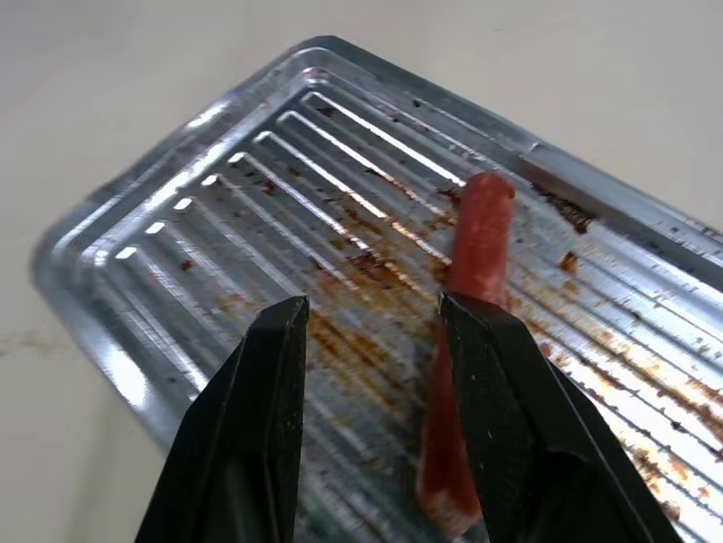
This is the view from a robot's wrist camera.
From the camera's viewpoint, the farther of the surface at x=662, y=338 and the surface at x=168, y=277 is the surface at x=168, y=277.
Straight-line distance, the surface at x=168, y=277 to the surface at x=357, y=475: 9 cm.
In this photo, of the surface at x=625, y=381 and the surface at x=280, y=375, the one closer to the camera is the surface at x=280, y=375.
In this image, the depth of the surface at x=505, y=215 is roughly 14 cm.
The z-distance from the camera to the surface at x=75, y=491 is 12 cm.
From the viewpoint of this photo, the surface at x=357, y=475 is 12 cm away.
